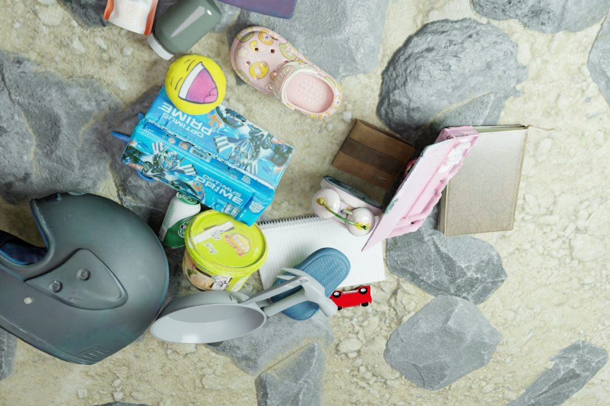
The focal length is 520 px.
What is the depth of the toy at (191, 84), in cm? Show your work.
Edge pixels: (164, 84), (226, 84)
True span ~ 9.7 cm
Apparent span = 226 - 164 = 62 px
Depth = focal length * true span / apparent span = 520 * 9.7 / 62 = 81.4 cm
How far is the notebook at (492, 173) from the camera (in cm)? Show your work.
Edge pixels: (495, 125), (472, 233)
True span ~ 20.5 cm
Apparent span = sqrt((495 - 472)**2 + (233 - 125)**2) = 110 px
Depth = focal length * true span / apparent span = 520 * 20.5 / 110 = 96.9 cm
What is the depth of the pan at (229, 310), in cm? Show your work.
Edge pixels: (151, 333), (305, 280)
True span ~ 28.0 cm
Apparent span = sqrt((305 - 151)**2 + (333 - 280)**2) = 163 px
Depth = focal length * true span / apparent span = 520 * 28.0 / 163 = 89.3 cm
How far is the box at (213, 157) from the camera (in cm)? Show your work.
Edge pixels: (112, 132), (271, 202)
True span ~ 28.7 cm
Apparent span = sqrt((271 - 112)**2 + (202 - 132)**2) = 174 px
Depth = focal length * true span / apparent span = 520 * 28.7 / 174 = 85.8 cm
